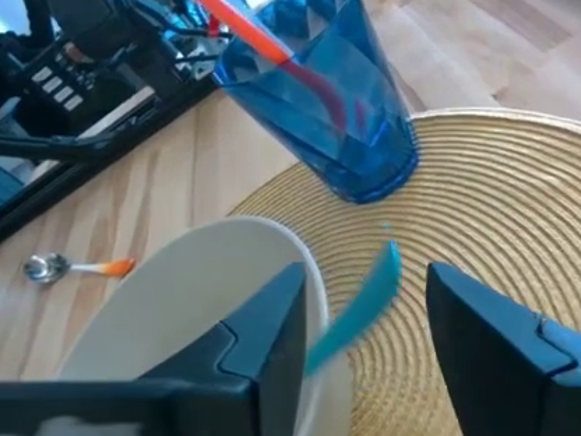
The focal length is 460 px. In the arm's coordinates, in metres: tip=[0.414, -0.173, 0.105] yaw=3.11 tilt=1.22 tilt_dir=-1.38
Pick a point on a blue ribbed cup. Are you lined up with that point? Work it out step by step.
Blue ribbed cup: pixel (338, 87)
Going straight down, the gripper lands at: (506, 431)
Offset right in the picture ≈ -0.019 m
Offset up in the picture ≈ 0.137 m
Picture right, in the arm's axes = (cos(yaw), sin(yaw)) = (cos(3.11), sin(3.11)) = (-1.000, 0.032)
Picture up, in the arm's axes = (-sin(yaw), cos(yaw)) = (-0.032, -1.000)
Move = offset right * picture right + offset up * picture up = -0.019 * (-1.000, 0.032) + 0.137 * (-0.032, -1.000) = (0.015, -0.138) m
Target = tip + move = (0.414, -0.173) + (0.015, -0.138) = (0.429, -0.311) m
Distance to move = sqrt(0.015^2 + (-0.138)^2) = 0.139 m
Lined up (within 0.02 m)? 0.139 >= 0.02, so no
